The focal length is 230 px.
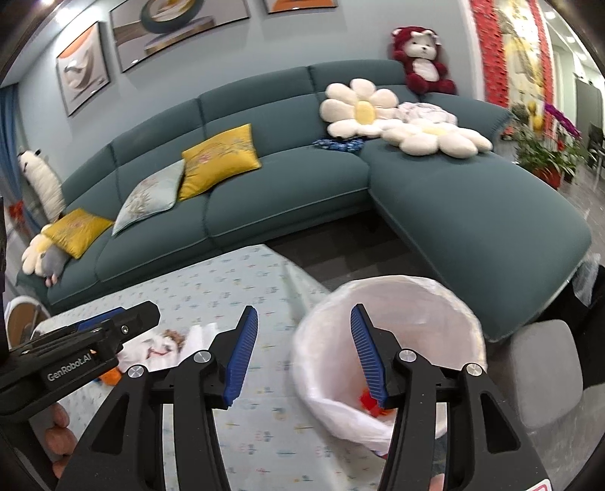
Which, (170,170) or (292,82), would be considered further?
(292,82)

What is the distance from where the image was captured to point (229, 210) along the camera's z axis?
864 millimetres

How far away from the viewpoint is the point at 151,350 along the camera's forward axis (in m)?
0.306

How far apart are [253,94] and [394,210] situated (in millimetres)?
1106

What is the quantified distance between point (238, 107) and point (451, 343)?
1486 millimetres

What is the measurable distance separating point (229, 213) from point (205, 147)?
0.517 m

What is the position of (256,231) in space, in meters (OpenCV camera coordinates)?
(-0.186, -0.088, 0.913)

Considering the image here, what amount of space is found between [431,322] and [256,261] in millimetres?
360

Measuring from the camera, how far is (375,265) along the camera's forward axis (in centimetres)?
99.8

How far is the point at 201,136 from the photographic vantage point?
1188 mm

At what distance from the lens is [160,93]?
1058 millimetres

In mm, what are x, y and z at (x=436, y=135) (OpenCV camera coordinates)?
(537, -482, 757)

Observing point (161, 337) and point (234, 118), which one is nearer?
point (161, 337)

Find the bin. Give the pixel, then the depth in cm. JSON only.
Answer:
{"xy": [400, 313], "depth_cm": 37.7}

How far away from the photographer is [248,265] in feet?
1.592

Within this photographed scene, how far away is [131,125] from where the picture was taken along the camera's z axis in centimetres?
110.6

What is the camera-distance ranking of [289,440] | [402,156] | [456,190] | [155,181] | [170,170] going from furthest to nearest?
1. [170,170]
2. [155,181]
3. [402,156]
4. [456,190]
5. [289,440]

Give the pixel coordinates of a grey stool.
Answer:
(544, 366)

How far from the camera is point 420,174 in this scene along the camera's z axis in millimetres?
689
